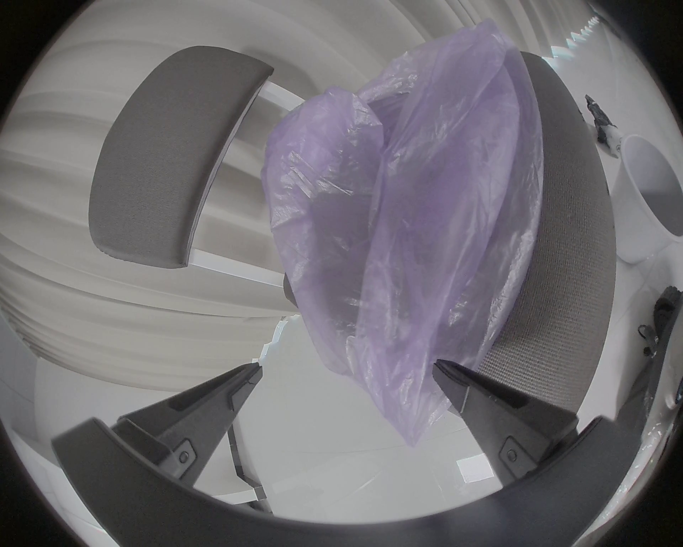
1. Give me the depth of the spot at pixel (x=264, y=254). Roughly is fine. Reply in plain English.
Depth: 583 millimetres.
2. From where this photo was taken, how far away is the spot at pixel (x=240, y=147)? Roughly is fine. Reply in plain English.
Depth: 337 millimetres.
3. I want the one farther from the camera, the spot at pixel (x=325, y=416) or the spot at pixel (x=289, y=369). Reply in plain English.
The spot at pixel (x=289, y=369) is the more distant one.
4. The spot at pixel (x=245, y=351) — depth? Roughly is fine. Reply in plain English.
The camera is 1220 millimetres from the spot at pixel (x=245, y=351).
5. Seen from the camera, which is farther off, the spot at pixel (x=258, y=329) or the spot at pixel (x=332, y=419)? Reply in plain English.
The spot at pixel (x=258, y=329) is the more distant one.
6. Give an estimate of the distance between the spot at pixel (x=245, y=351) and the spot at pixel (x=264, y=254). Roughly is fine. Reply in plain English.
That's roughly 1013 millimetres.
